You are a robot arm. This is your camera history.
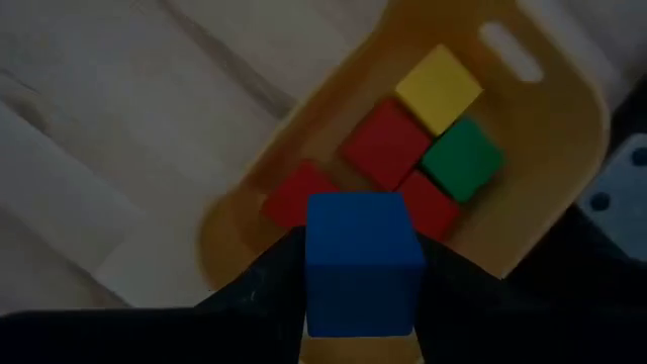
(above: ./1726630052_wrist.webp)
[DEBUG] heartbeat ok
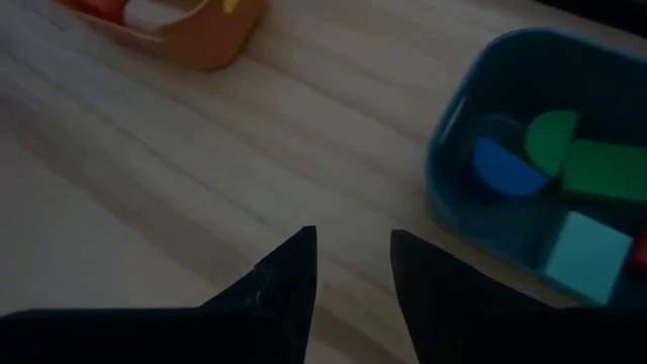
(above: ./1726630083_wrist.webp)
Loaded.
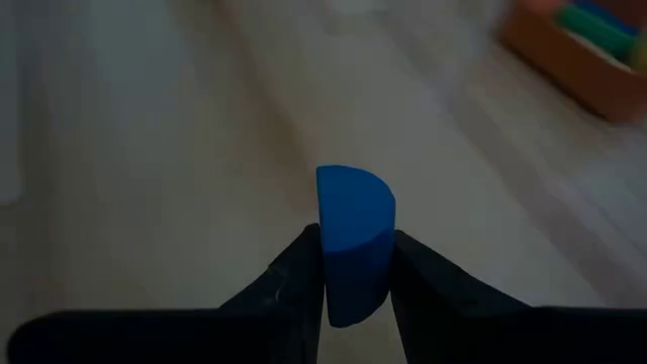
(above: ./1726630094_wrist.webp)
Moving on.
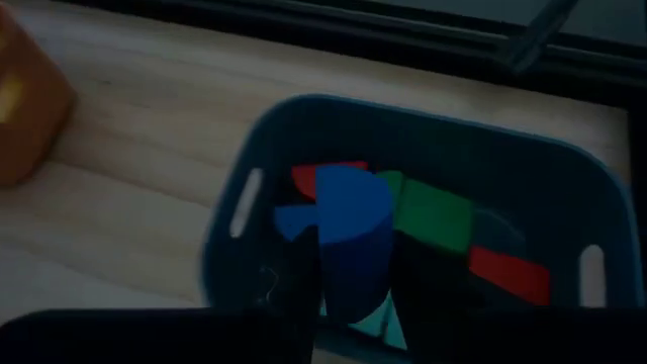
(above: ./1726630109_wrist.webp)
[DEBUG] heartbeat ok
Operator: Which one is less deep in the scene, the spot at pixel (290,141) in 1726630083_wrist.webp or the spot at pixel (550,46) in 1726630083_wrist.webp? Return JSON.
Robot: {"value": "spot at pixel (550,46) in 1726630083_wrist.webp"}
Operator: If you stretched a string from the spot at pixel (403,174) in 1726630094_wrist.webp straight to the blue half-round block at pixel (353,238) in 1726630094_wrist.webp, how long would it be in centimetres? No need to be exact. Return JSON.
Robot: {"value_cm": 13}
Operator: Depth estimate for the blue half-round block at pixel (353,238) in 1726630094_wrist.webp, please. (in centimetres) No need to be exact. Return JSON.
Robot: {"value_cm": 8}
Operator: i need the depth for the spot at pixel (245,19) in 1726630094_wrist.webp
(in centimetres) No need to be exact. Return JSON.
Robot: {"value_cm": 26}
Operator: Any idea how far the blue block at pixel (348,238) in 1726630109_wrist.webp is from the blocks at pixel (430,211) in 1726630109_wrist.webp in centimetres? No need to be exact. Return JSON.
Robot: {"value_cm": 10}
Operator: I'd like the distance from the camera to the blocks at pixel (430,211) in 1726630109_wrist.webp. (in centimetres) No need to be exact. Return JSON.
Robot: {"value_cm": 16}
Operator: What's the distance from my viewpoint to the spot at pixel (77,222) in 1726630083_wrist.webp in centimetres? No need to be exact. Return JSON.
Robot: {"value_cm": 22}
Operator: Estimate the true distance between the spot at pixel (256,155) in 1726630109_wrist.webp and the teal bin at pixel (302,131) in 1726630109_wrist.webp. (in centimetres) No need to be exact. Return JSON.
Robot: {"value_cm": 3}
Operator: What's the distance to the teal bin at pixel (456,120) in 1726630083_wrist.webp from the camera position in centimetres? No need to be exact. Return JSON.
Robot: {"value_cm": 16}
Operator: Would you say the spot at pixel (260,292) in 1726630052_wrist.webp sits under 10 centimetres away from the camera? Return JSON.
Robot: {"value": true}
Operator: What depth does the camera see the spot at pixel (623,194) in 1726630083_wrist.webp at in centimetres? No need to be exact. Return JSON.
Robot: {"value_cm": 16}
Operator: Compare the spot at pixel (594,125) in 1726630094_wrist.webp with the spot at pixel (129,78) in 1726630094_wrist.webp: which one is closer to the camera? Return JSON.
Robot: {"value": "spot at pixel (129,78) in 1726630094_wrist.webp"}
